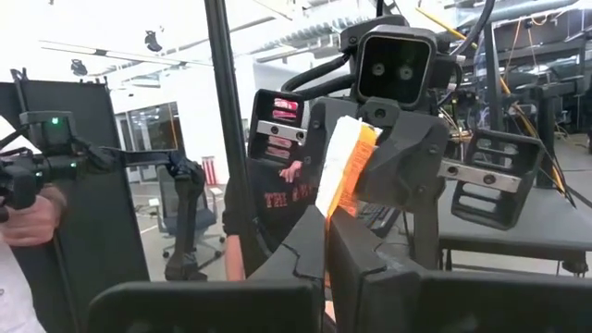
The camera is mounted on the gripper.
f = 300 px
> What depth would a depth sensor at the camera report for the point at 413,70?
Roughly 0.7 ft.
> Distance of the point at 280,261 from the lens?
The point at 280,261 sits about 0.2 ft away.
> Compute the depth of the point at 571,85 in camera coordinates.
The point at 571,85 sits about 3.0 ft away.
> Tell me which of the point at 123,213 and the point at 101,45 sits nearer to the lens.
The point at 123,213 is closer.
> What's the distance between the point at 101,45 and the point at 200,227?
Around 7.5 ft, point to point.
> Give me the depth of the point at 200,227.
10.7 ft from the camera.
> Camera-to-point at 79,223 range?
Around 6.6 ft.
